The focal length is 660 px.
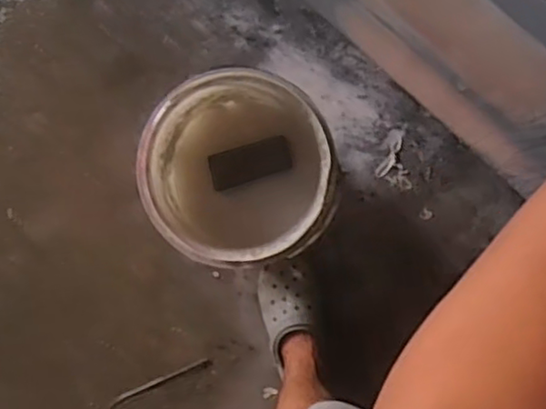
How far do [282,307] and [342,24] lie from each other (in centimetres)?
57.6

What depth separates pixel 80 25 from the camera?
1300 millimetres

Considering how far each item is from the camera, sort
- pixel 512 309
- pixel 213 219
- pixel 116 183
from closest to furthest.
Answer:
pixel 512 309 → pixel 213 219 → pixel 116 183

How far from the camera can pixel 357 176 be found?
1.296 meters

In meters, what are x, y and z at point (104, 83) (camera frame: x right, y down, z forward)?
(-0.340, -0.244, 1.313)

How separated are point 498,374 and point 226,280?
1.018m

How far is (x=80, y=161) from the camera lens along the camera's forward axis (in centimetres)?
131.4

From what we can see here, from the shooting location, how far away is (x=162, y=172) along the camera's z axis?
45.00 inches

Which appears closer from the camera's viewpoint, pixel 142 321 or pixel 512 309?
pixel 512 309

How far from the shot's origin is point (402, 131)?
1.286m

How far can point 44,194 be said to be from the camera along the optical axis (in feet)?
4.288

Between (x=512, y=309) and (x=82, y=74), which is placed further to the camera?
(x=82, y=74)

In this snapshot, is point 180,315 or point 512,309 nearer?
point 512,309

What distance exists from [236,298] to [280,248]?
0.306 m

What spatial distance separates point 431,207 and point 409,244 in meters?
0.083

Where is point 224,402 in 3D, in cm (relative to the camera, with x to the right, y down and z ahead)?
(-9.3, 37.9, 130.1)

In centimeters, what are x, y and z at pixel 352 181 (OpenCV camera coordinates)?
(15.4, -4.6, 129.7)

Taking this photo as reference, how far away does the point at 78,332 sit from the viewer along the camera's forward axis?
51.48 inches

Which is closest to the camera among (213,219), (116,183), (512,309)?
(512,309)

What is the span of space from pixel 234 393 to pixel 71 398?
1.063 feet

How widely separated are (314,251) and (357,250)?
8.3 centimetres

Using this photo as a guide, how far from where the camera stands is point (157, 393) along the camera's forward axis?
130.5cm

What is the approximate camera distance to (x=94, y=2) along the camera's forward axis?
4.250 feet
